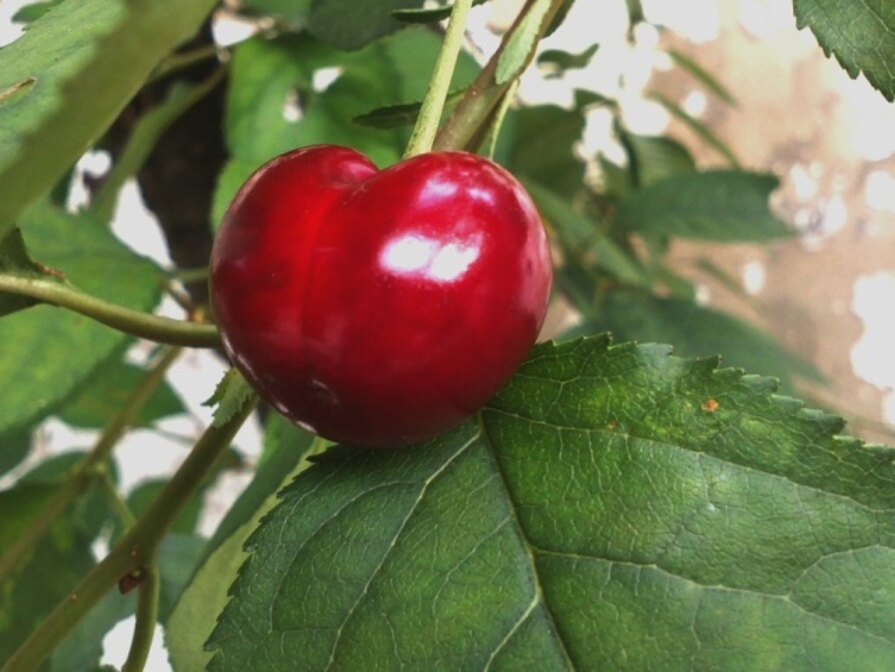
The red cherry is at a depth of 9 cm.
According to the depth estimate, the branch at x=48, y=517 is 15 cm from the camera.
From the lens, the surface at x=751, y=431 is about 10 cm away.
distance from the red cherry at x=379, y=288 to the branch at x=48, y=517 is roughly 7 cm
